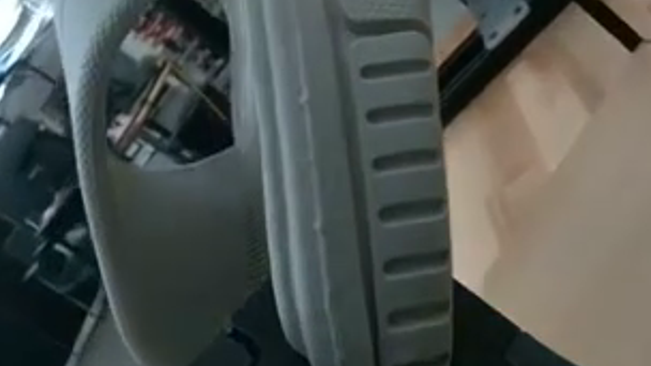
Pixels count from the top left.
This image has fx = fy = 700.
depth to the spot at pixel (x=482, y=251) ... 50.6 centimetres
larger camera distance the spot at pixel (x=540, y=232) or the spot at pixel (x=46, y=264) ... The spot at pixel (x=46, y=264)
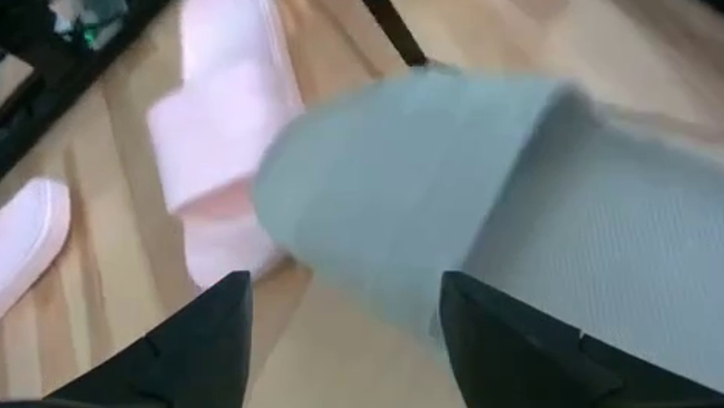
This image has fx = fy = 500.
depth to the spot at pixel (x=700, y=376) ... 19.5 centimetres
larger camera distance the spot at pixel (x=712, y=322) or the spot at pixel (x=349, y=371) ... The spot at pixel (x=349, y=371)
